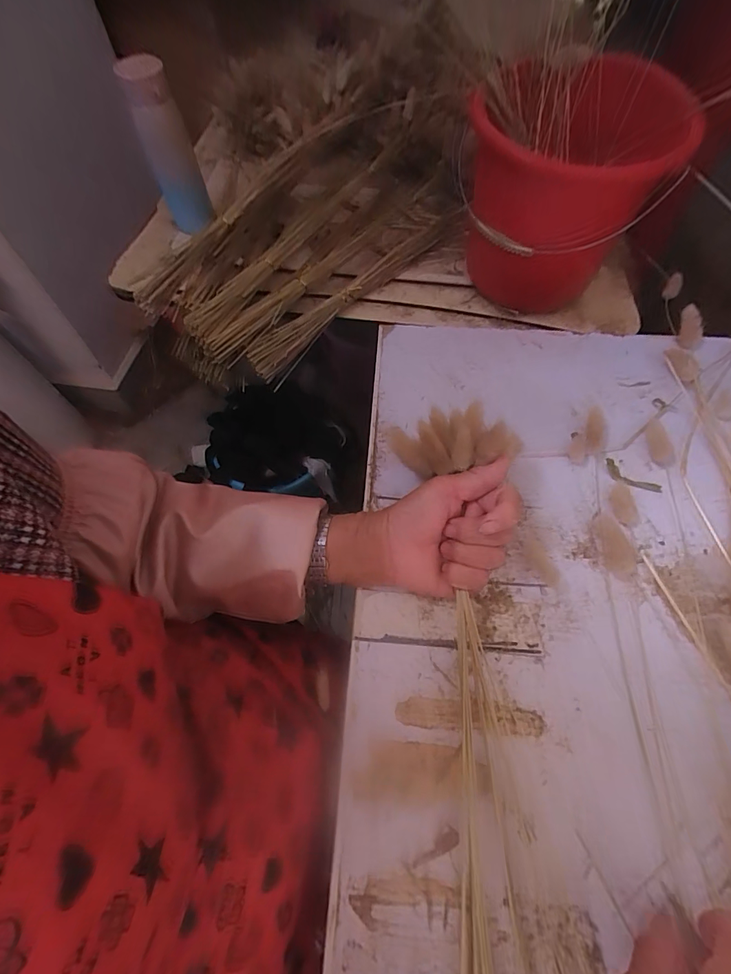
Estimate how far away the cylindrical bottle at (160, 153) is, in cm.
55.7
